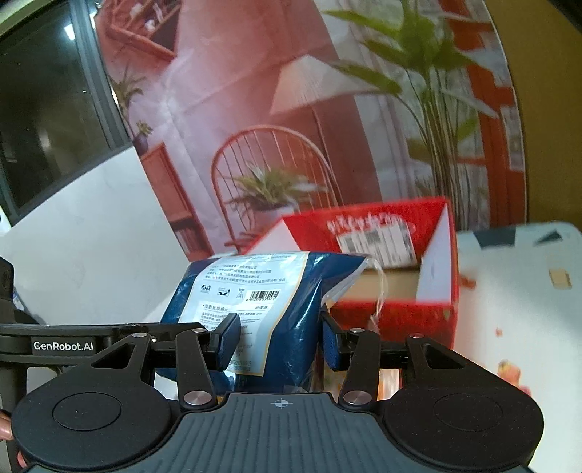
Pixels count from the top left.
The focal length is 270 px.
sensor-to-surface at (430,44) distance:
37.3 centimeters
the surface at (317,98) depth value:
56.7 centimeters
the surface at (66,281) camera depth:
103.4 centimeters
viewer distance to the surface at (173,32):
58.4 centimeters
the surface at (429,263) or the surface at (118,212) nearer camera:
the surface at (429,263)
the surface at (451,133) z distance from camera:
46.5 centimeters
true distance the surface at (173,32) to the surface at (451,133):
83.0 centimeters
